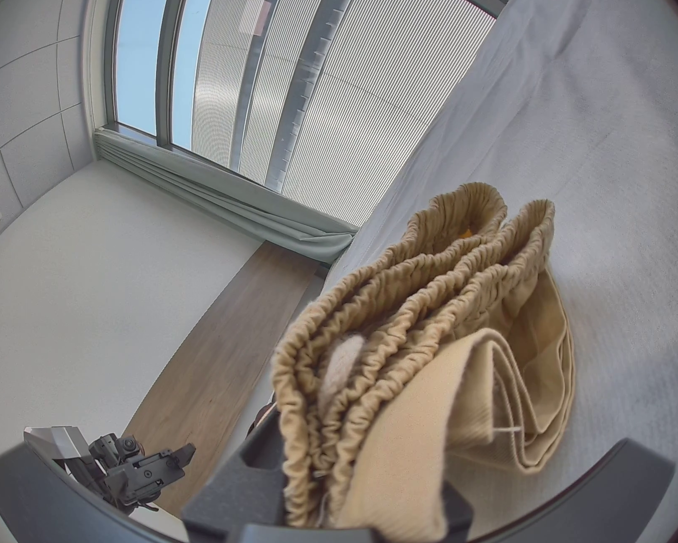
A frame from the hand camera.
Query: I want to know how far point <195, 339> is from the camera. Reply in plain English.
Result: Looks like 85.5 cm.
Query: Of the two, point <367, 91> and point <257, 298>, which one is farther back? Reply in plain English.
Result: Point <257, 298> is further away.
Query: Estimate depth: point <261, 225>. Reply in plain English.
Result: Approximately 123.3 cm.
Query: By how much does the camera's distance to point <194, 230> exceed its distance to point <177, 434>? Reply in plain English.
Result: 65.5 cm, approximately.
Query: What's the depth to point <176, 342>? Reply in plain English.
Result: That's 82.7 cm.
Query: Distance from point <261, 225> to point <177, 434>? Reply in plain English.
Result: They're about 113.7 cm apart.
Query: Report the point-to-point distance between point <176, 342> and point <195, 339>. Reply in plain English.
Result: roughly 10.3 cm
